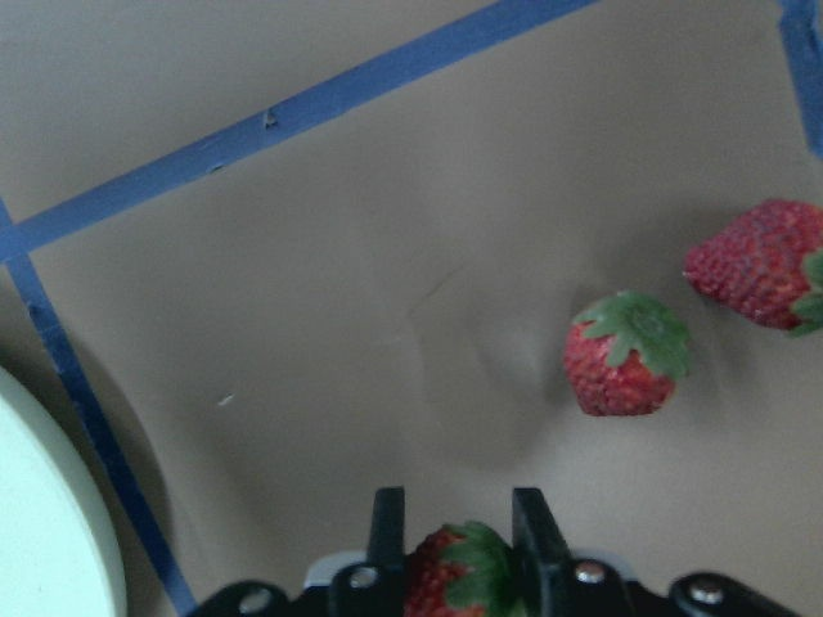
Where's the strawberry seen at (761, 266) relative to you, gripper frame, all three ways in centimetres? A rough figure will do. Spell it out.
=> seven centimetres to the right, then seven centimetres up, then two centimetres back
